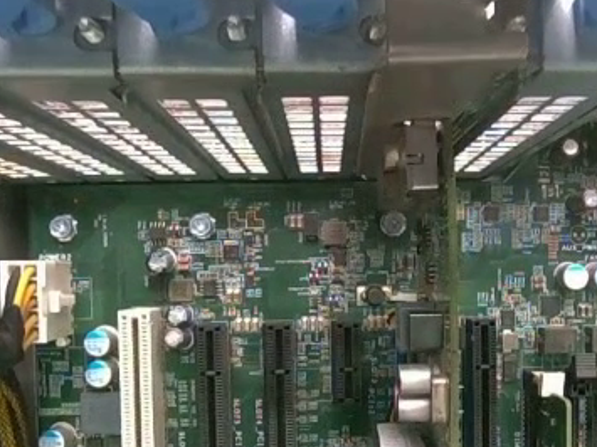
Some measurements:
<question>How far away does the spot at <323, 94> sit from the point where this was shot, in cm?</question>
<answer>11.2 cm</answer>
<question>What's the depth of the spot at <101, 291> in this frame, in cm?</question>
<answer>20.7 cm</answer>
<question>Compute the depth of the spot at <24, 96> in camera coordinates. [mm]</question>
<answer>113 mm</answer>
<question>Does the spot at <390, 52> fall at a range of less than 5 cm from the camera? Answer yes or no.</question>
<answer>No</answer>
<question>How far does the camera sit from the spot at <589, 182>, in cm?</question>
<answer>20.1 cm</answer>
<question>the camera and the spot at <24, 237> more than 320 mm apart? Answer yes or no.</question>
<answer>No</answer>
